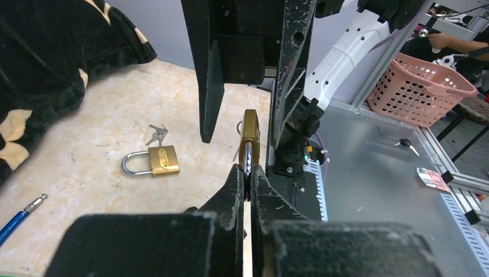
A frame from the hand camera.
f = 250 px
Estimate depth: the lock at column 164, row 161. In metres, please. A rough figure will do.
0.48
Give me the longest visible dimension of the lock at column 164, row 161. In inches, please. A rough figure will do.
4
